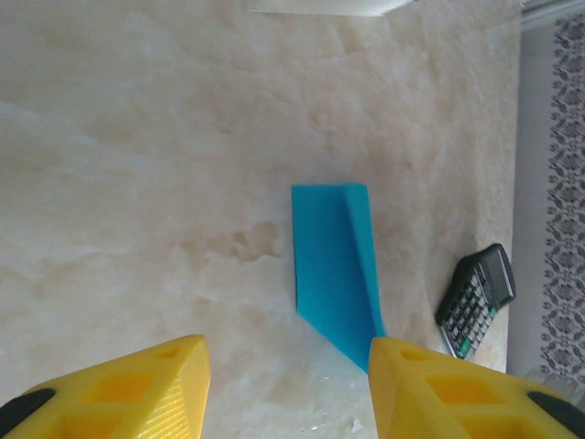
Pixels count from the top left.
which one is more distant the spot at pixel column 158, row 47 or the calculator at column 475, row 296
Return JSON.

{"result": "calculator at column 475, row 296"}

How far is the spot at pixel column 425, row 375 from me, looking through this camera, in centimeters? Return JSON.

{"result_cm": 7.0}

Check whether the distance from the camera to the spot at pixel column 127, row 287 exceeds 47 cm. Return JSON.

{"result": false}

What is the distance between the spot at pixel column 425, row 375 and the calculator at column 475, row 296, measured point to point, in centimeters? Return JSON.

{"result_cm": 46.0}

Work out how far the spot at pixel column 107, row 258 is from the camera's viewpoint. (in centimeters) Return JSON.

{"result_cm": 18.3}

